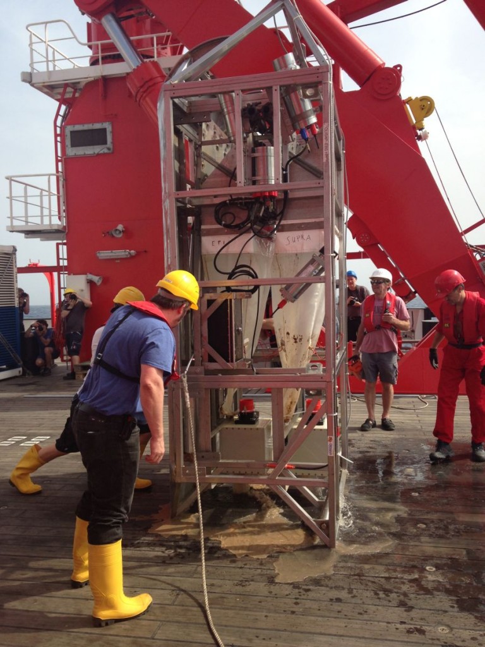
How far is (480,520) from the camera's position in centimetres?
382

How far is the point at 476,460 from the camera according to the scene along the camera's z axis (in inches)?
202

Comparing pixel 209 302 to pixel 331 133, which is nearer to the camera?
pixel 331 133

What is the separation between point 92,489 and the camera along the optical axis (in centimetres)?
275

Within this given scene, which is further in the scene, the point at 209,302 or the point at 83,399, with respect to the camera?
the point at 209,302

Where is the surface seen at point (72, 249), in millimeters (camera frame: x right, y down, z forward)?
(-3495, -1516, 11031)

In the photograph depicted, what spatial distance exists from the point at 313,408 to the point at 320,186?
56.4 inches

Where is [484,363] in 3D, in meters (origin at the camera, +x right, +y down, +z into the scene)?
(2.28, 0.38, 5.04)

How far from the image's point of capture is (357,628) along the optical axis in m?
2.59

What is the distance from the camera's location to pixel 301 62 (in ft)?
12.8

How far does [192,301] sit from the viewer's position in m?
2.99

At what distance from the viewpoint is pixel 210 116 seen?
12.6 feet

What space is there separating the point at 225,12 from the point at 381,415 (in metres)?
5.60

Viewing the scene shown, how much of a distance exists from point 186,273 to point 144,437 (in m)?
1.99

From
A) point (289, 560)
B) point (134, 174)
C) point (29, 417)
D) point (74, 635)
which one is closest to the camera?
point (74, 635)

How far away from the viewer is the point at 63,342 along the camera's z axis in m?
11.5

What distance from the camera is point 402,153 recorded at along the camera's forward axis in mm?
6699

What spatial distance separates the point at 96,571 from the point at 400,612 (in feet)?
5.10

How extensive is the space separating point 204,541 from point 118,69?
9.59 meters

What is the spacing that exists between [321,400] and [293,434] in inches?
12.3

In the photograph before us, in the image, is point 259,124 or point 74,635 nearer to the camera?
point 74,635

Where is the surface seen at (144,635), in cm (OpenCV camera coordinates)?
(-47, 152, 260)

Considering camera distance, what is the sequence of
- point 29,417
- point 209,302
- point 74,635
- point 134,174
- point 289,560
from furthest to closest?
1. point 134,174
2. point 29,417
3. point 209,302
4. point 289,560
5. point 74,635
